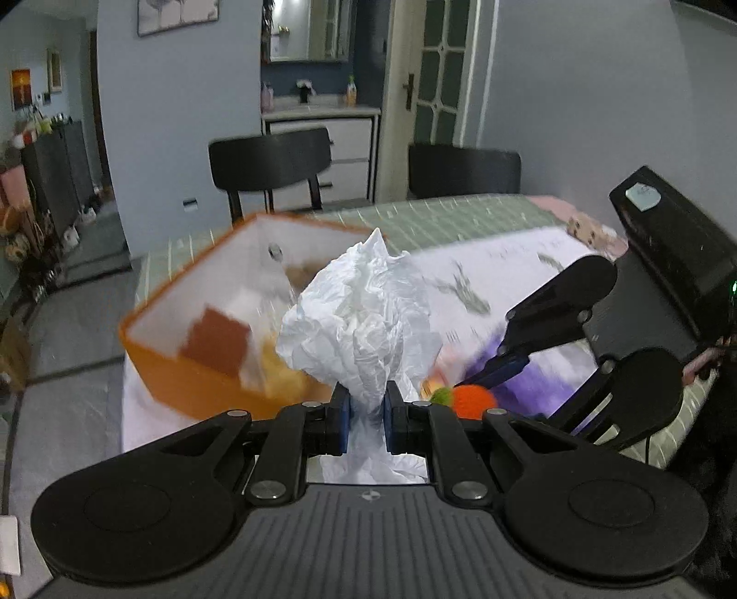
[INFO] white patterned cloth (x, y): (507,258)
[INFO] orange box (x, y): (184,369)
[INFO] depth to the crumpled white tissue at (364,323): 14 cm
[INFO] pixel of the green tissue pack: no green tissue pack in this image
